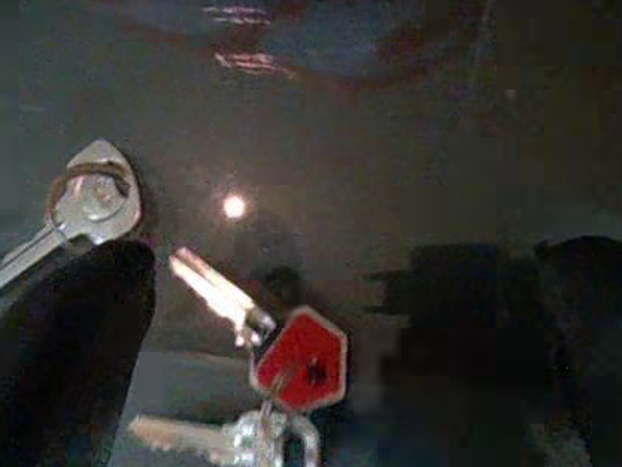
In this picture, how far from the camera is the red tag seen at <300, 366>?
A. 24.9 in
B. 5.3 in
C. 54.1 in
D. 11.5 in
B. 5.3 in
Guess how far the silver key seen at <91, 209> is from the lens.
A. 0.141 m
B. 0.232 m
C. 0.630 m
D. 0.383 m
A. 0.141 m
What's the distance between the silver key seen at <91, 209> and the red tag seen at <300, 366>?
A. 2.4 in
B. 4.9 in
A. 2.4 in
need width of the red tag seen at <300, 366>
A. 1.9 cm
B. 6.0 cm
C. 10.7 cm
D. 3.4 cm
A. 1.9 cm
